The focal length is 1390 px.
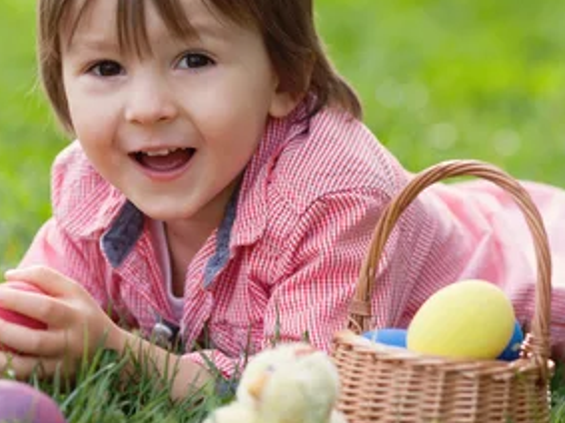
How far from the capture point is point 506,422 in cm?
233

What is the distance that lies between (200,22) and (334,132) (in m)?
0.38

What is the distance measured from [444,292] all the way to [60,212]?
42.8 inches

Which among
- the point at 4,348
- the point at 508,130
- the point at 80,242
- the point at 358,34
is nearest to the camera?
the point at 4,348

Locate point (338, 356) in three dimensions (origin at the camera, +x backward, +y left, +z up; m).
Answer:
(-2.45, -0.10, -0.25)

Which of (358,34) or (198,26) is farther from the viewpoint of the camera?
(358,34)

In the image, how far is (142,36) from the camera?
8.85 ft

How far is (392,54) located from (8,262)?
116 inches

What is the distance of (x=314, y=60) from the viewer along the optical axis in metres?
2.95

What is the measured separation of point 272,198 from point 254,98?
0.20m

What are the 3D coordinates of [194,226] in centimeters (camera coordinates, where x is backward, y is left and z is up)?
(-305, 19, -3)

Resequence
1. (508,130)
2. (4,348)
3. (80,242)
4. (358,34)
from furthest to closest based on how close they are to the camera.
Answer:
(358,34)
(508,130)
(80,242)
(4,348)

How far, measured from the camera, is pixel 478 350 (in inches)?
92.1

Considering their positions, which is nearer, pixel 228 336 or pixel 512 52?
pixel 228 336

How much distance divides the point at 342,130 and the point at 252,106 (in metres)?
0.22

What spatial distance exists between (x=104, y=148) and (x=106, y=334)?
0.41 metres

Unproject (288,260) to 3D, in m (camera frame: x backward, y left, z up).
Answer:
(-2.80, -0.01, -0.10)

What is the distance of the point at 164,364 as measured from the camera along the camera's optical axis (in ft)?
8.76

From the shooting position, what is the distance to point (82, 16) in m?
2.76

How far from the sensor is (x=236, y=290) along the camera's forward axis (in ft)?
9.59

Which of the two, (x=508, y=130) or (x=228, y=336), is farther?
(x=508, y=130)

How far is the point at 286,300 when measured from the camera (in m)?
2.78

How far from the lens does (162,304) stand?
3.07 m
